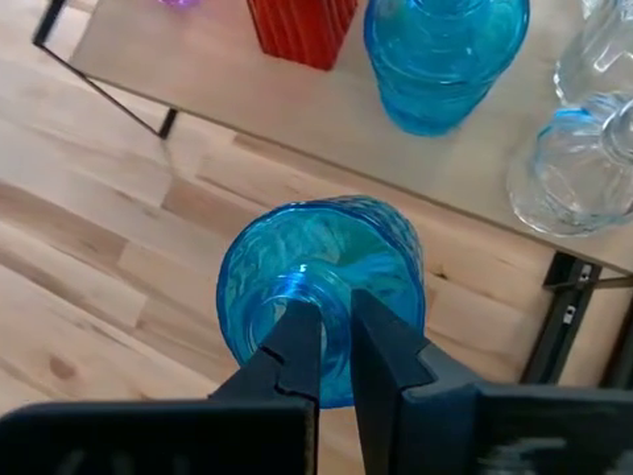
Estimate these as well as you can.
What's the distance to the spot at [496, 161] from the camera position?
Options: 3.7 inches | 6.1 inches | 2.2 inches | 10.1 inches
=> 10.1 inches
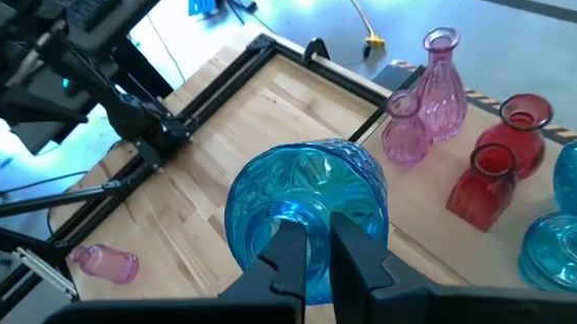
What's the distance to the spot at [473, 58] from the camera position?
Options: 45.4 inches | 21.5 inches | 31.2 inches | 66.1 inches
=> 66.1 inches
